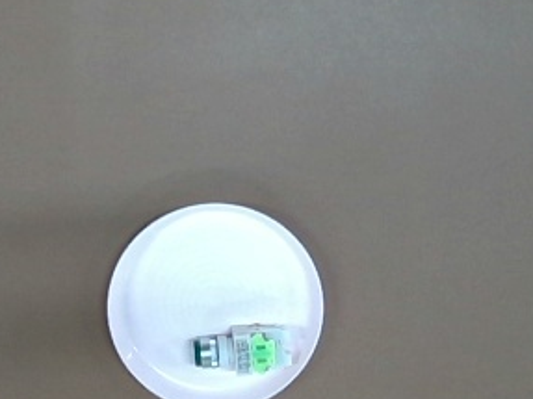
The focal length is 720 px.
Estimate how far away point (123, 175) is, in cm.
61.6
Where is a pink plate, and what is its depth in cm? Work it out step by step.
Position in the image: (175, 279)
Opposite edges: (108, 307), (324, 307)
Size in the image = 324 - 108 = 216 px
Actual size ≈ 18.5 cm
Distance = focal length · actual size / size in the image = 720 · 18.5 / 216 = 61.7 cm
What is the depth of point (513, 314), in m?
0.624
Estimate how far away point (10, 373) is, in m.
0.648
